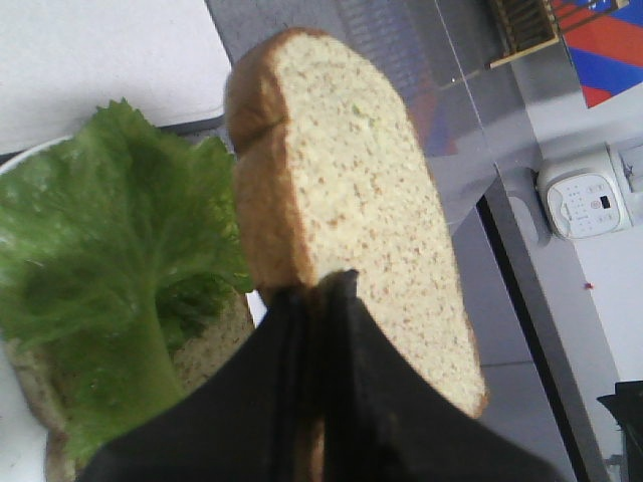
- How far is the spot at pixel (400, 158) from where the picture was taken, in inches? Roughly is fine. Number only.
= 7
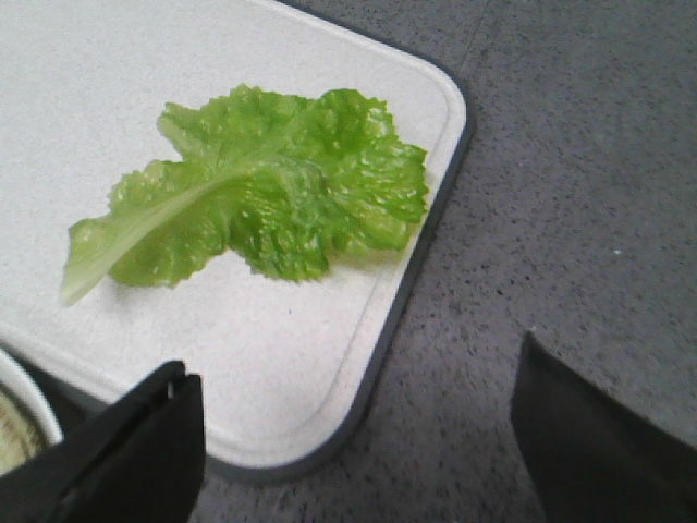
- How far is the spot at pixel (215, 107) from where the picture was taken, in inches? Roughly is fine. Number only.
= 11
